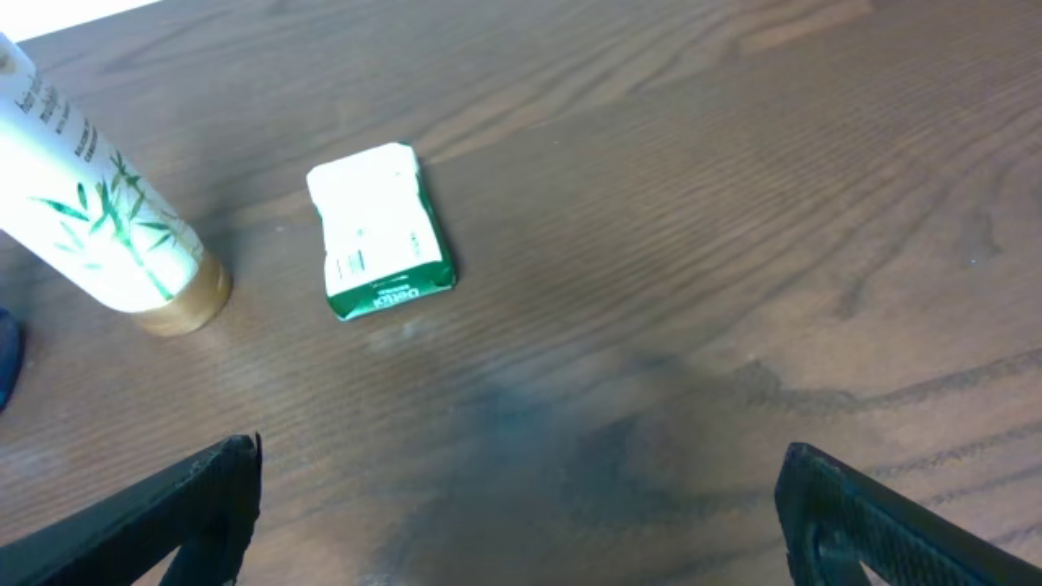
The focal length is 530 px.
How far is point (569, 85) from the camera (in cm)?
33.5
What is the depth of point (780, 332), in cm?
22.1
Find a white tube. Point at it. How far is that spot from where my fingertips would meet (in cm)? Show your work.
Where the fingertips would meet: pixel (515, 484), depth: about 9.5 cm
White tube: pixel (90, 214), depth: about 19.5 cm
Ahead = object depth - fingertip depth = 19.5 - 9.5 = 10.0 cm
Right of the fingertips: about -15.9 cm
Down from the fingertips: about -6.3 cm
Distance = sqrt(ahead^2 + right^2 + down^2) = sqrt(10.0^2 + (-15.9)^2 + (-6.3)^2) = 19.8 cm
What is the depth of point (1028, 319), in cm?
21.0
